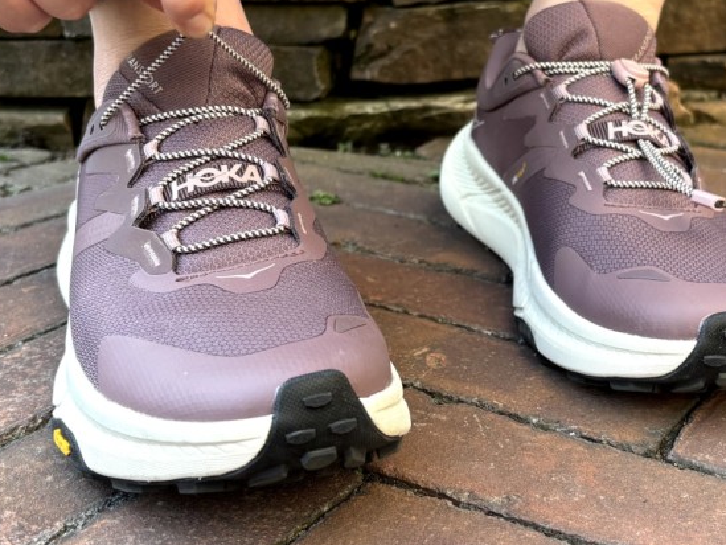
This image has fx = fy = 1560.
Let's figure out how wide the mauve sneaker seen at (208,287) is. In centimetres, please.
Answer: Approximately 8.7 centimetres
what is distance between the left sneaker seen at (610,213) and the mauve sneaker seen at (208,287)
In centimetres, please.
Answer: Approximately 15.7 centimetres
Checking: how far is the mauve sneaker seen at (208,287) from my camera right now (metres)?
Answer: Approximately 0.502 metres
